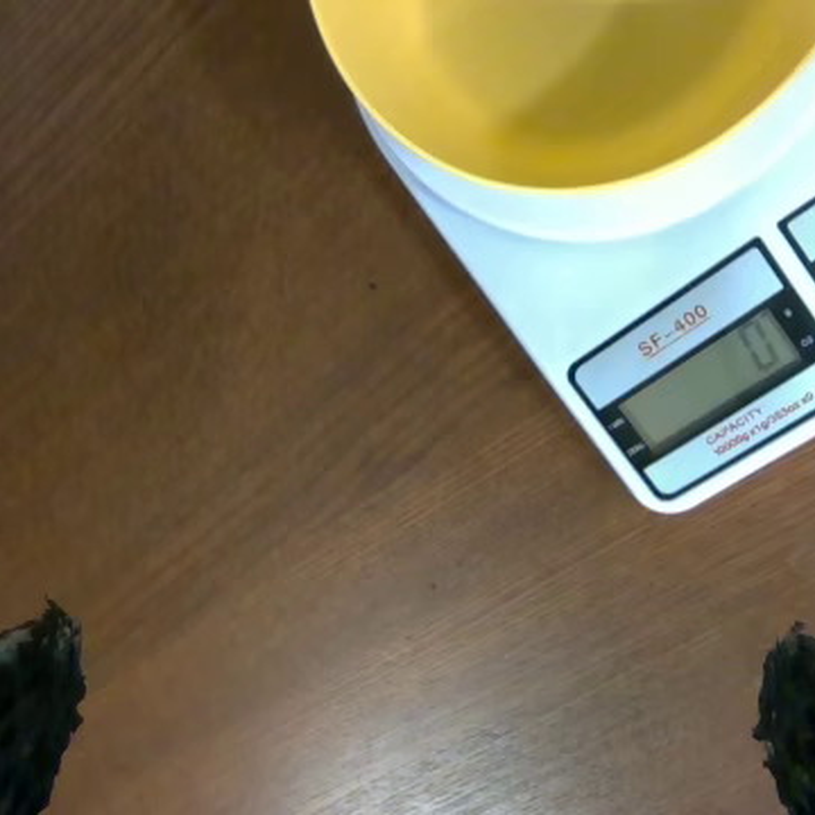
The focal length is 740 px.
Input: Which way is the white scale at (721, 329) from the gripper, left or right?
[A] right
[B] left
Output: [A] right
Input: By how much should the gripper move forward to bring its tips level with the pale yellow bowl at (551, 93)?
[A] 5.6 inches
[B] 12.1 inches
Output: [A] 5.6 inches
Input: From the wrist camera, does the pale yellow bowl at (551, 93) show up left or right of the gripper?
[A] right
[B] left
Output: [A] right
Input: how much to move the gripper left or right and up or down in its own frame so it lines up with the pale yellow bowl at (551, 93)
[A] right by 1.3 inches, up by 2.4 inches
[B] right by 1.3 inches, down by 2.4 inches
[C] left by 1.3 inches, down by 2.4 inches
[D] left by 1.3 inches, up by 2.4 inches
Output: [A] right by 1.3 inches, up by 2.4 inches
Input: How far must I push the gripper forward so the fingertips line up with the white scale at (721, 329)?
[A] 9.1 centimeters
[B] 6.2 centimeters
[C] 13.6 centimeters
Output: [C] 13.6 centimeters
